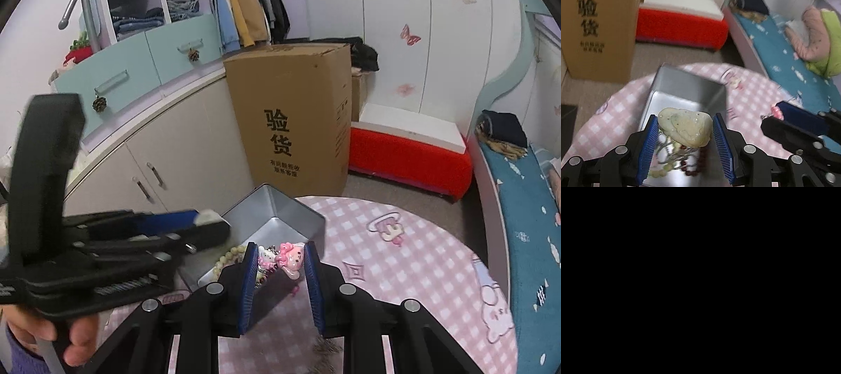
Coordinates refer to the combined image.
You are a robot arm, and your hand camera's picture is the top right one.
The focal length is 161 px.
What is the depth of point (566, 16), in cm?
57.9
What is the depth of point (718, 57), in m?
1.47
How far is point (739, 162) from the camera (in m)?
0.07
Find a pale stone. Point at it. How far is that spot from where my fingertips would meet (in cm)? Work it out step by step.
Where the fingertips would meet: pixel (683, 122), depth ≈ 13.1 cm
Pale stone: pixel (687, 127), depth ≈ 11.8 cm
Forward = object depth - fingertip depth = 11.8 - 13.1 = -1.3 cm
Right of the fingertips ≈ 0.3 cm
Down from the fingertips ≈ 0.1 cm
Distance = √(forward² + right² + down²) = √((-1.3)² + 0.3² + 0.1²) = 1.3 cm
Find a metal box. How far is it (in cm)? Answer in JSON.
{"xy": [687, 89], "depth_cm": 23.4}
